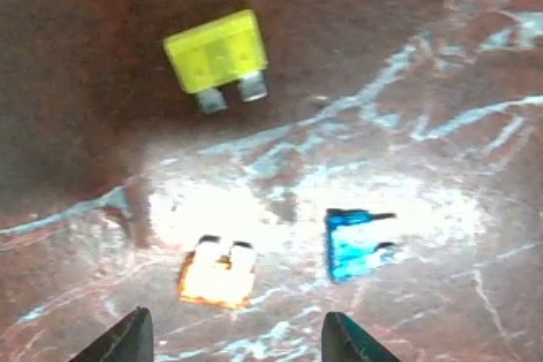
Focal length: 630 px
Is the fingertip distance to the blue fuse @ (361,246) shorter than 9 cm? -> yes
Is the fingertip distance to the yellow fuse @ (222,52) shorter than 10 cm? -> yes
